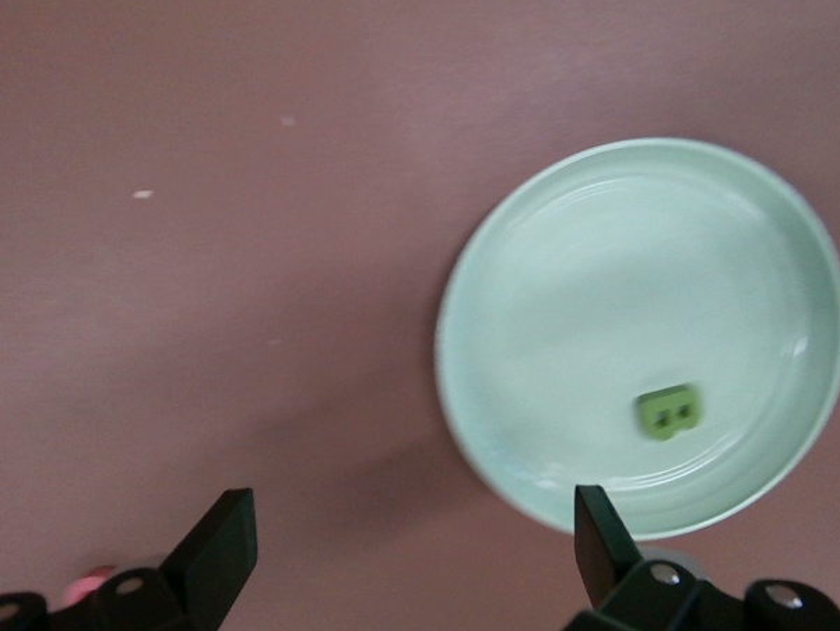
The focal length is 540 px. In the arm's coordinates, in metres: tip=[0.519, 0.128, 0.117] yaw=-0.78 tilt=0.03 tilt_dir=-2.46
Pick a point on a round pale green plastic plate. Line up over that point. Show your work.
Round pale green plastic plate: at (650, 265)
Where the gripper would land: (428, 378)
Offset right in the image ≈ 0.115 m
Offset up in the image ≈ 0.059 m
Image right, in the arm's axes = (cos(yaw), sin(yaw)) = (cos(-0.78), sin(-0.78)) = (0.711, -0.703)
Image up, in the arm's axes = (-sin(yaw), cos(yaw)) = (0.703, 0.711)
Move = offset right × image right + offset up × image up = 0.115 × (0.711, -0.703) + 0.059 × (0.703, 0.711) = (0.123, -0.039) m
Target = tip + move = (0.519, 0.128) + (0.123, -0.039) = (0.642, 0.089) m
Length of the move = √(0.123² + (-0.039)²) = 0.129 m
Lined up to begin with (within 0.02 m)? 0.129 ≥ 0.02, so no
